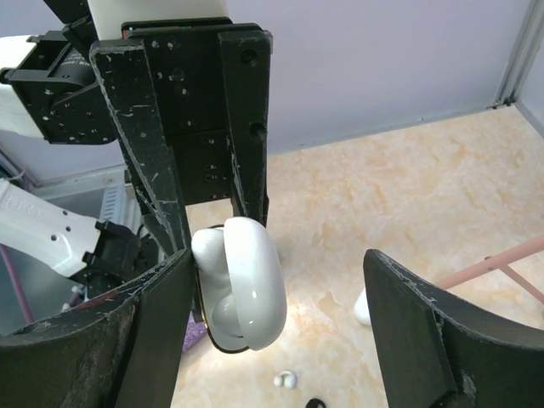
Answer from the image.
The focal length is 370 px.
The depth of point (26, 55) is 26 cm.
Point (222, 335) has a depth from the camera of 15 cm.
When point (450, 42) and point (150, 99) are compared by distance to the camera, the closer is point (150, 99).
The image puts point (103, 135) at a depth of 28 cm.
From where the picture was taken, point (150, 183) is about 16 cm away.
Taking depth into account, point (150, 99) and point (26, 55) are 17 cm apart.
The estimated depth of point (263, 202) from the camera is 18 cm.
